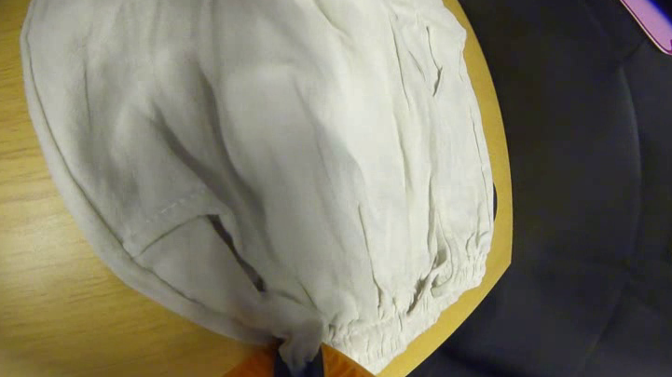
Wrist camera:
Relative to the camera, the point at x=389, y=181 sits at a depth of 17 cm.
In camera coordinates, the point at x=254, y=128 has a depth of 11 cm.
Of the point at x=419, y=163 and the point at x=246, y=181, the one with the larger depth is the point at x=419, y=163.
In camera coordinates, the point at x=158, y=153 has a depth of 9 cm.
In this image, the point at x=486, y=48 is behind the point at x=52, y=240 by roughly 37 cm.
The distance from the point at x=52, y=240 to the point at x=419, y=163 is 20 cm.
